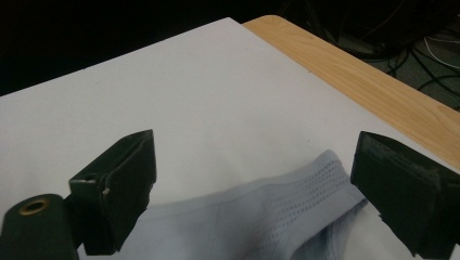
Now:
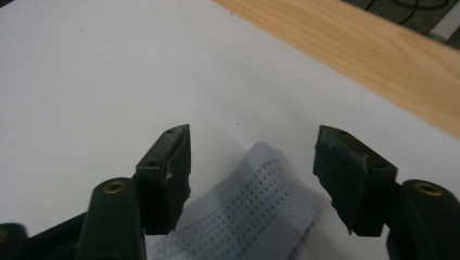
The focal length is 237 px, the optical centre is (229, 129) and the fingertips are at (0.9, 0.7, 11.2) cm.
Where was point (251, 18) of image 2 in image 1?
[321, 77]
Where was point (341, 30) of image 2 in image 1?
[390, 97]
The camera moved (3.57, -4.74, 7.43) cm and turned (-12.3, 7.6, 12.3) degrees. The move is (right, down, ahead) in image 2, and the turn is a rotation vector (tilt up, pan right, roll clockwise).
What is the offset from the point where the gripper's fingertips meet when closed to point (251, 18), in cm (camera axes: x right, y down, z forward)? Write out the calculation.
Match in image 1: (321, 77)
Lens distortion: small
Without the rotation = (321, 77) rotated by (12.3, -7.6, -12.3) degrees = (273, 7)
Shift in x = 273 - 251 = 22 px
Pixels from centre = 273 - 229 = 44 px
Depth = (focal length × move right - pixels from centre × move ahead) / shift = (237 × 3.57 - 44 × 7.43) / 22 = (846.09 - 326.92) / 22 = 519.17 / 22 = 23.6 cm
Right of the camera = (x - centre x) × depth / focal length = (251 - 229) × 23.6 / 237 = 2.2 cm
Down from the camera = (y - centre y) × depth / focal length = (18 - 129) × 23.6 / 237 = -11.1 cm
From the fingertips = (right, down, depth) - fingertips = (2.2, -11.1, 23.6) - (0.9, 0.7, 11.2) = (1.3, -11.8, 12.4) cm
Is that point where the fingertips would close? no
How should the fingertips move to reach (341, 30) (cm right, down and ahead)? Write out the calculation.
Match in image 1: (390, 97)
Lens distortion: small
Without the rotation = (390, 97) rotated by (12.3, -7.6, -12.3) degrees = (341, 17)
Shift in y = 17 - 30 = -13 px
Pixels from centre = 17 - 129 = -112 px
Depth = (focal length × move down - pixels from centre × move ahead) / shift = (237 × (-4.74) - (-112) × 7.43) / (-13) = (-1123.38 - (-832.16)) / (-13) = -291.22 / (-13) = 22.4 cm
Right of the camera ≈ 10.7 cm
Down from the camera ≈ -9.5 cm
From the fingertips = (right, down, depth) - fingertips = (10.7, -9.5, 22.4) - (0.9, 0.7, 11.2) = (9.8, -10.2, 11.2) cm
Is that point where the fingertips would close? no
